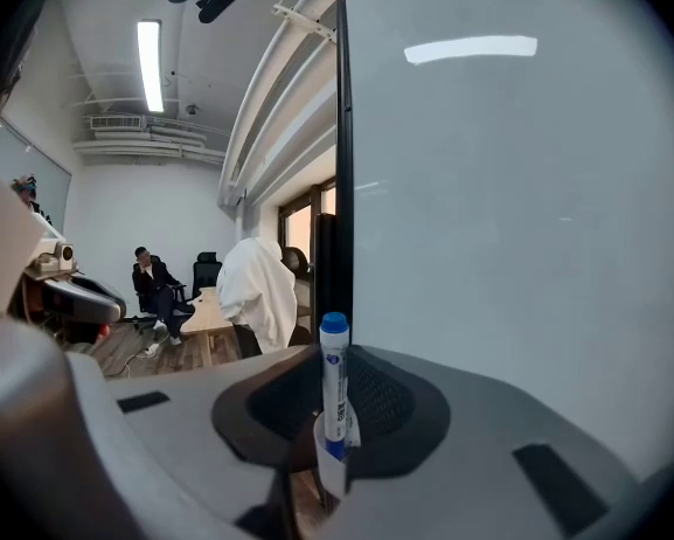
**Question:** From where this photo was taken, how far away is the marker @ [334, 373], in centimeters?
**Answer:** 10.7 centimeters.

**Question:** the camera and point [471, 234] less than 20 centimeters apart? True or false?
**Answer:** True.

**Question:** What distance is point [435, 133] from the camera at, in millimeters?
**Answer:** 97 millimeters.

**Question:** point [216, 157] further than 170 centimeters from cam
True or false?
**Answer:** True.

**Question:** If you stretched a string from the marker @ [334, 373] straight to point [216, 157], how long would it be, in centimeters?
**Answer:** 345.9 centimeters.

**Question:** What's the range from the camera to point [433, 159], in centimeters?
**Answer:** 10.1 centimeters.

